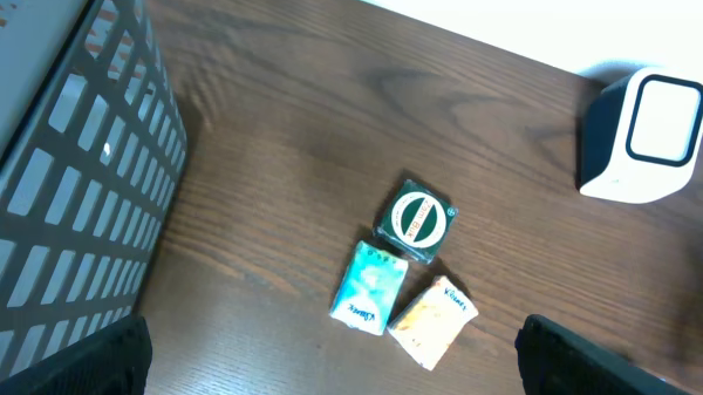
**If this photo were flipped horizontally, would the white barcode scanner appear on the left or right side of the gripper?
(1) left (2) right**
(1) left

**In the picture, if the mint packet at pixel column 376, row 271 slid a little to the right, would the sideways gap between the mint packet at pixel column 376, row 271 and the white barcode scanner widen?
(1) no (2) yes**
(1) no

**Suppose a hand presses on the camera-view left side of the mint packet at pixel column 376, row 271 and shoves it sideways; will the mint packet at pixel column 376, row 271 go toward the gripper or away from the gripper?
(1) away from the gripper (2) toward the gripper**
(1) away from the gripper

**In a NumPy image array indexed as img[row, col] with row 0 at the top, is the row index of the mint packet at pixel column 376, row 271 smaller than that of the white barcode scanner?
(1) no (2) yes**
(1) no

